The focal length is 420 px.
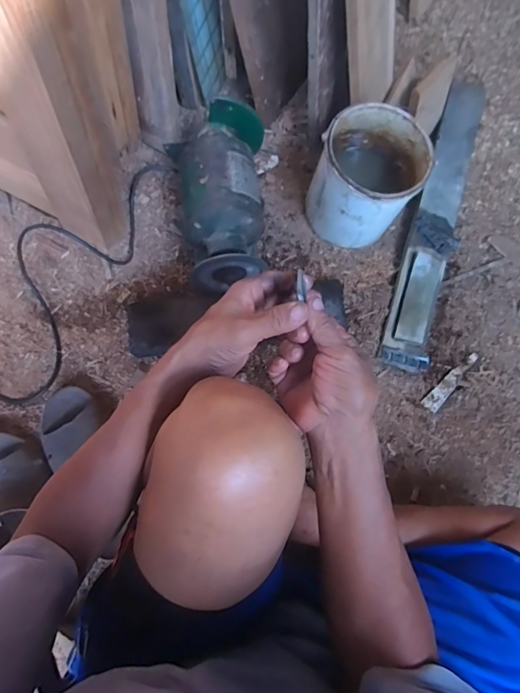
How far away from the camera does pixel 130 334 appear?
0.737 m

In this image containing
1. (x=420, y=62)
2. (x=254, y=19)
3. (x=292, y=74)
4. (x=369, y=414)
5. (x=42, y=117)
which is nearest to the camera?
(x=369, y=414)

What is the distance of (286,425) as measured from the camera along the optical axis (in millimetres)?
321

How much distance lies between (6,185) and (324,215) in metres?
0.579

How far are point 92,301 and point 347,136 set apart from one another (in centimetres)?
53.9

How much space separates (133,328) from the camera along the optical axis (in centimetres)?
73.7

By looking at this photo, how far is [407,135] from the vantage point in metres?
0.724

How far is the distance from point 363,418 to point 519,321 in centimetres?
62.7

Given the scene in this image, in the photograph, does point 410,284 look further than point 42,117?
Yes

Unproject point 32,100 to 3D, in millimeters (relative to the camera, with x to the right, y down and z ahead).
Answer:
(-284, -306, 526)

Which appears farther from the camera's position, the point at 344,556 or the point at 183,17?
the point at 183,17

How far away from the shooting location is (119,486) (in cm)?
39.3

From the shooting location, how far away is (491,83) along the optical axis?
3.064 feet

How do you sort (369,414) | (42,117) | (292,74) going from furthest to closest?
(292,74) → (42,117) → (369,414)

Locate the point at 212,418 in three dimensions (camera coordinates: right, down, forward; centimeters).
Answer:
(-3.4, 5.3, 30.6)

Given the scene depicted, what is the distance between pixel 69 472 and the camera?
1.310 feet

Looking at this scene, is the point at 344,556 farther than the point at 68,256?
No

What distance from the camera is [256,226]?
660mm

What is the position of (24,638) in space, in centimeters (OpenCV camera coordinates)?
(-15.6, 19.3, 27.9)

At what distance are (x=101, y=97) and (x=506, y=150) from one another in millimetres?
832

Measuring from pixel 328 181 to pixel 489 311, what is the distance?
398mm

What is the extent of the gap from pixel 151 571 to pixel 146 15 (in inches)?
29.84

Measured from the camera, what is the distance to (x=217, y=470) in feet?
0.940
